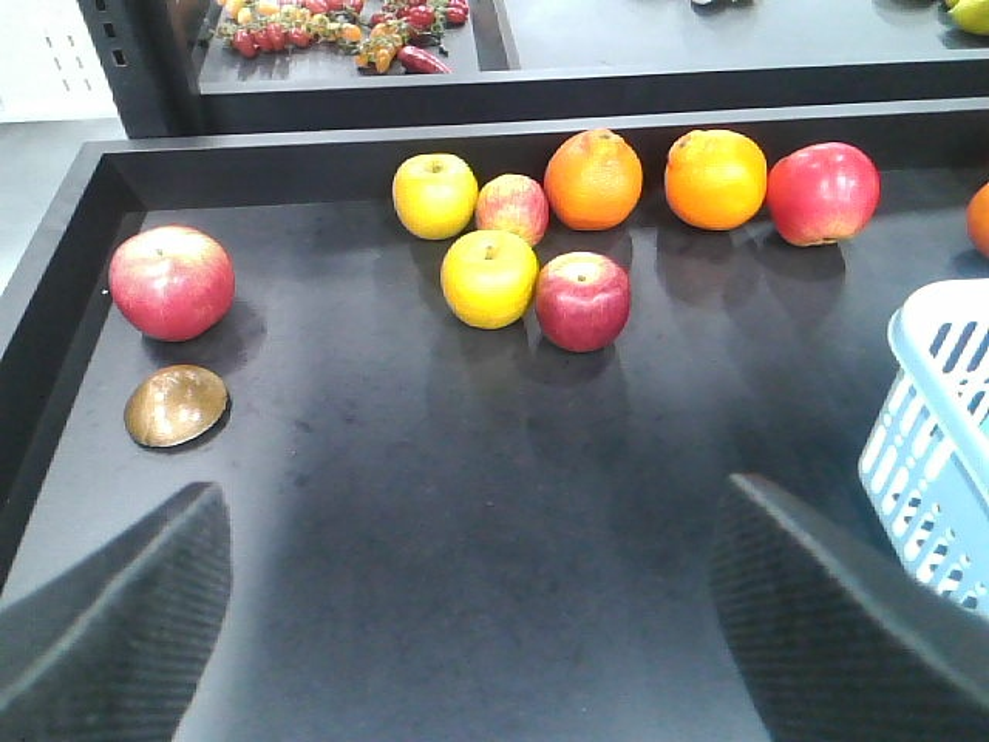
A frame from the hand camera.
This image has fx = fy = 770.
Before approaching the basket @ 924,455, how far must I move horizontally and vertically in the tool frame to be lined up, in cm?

Go 25.8 cm right and 15.2 cm down.

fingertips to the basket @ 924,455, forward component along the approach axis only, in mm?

276 mm in the pointing direction.

